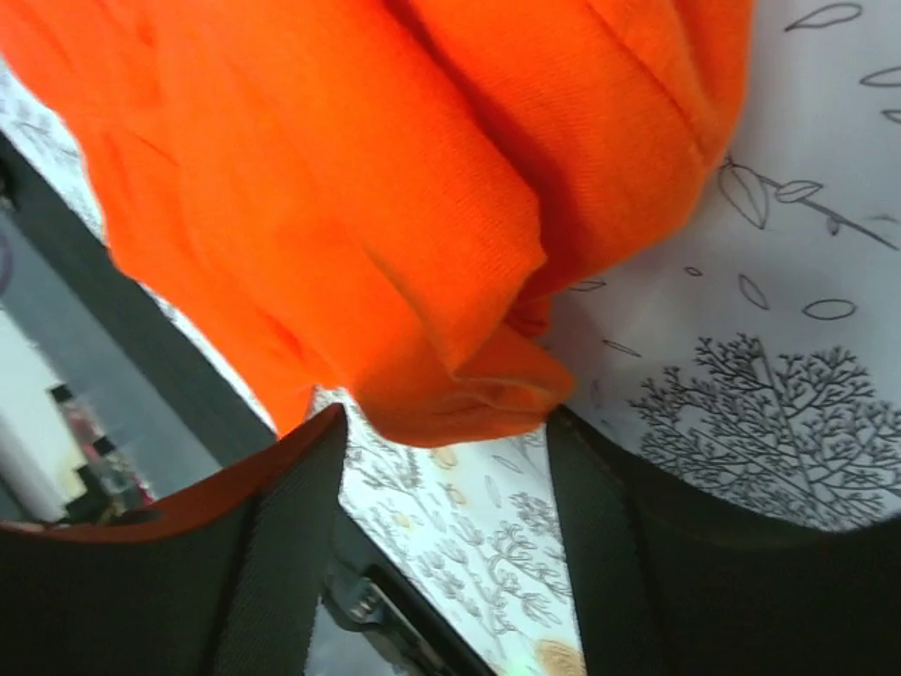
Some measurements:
Check whether the orange cloth at (363, 186) sits less than 4 inches away from the jaw tips.
=> Yes
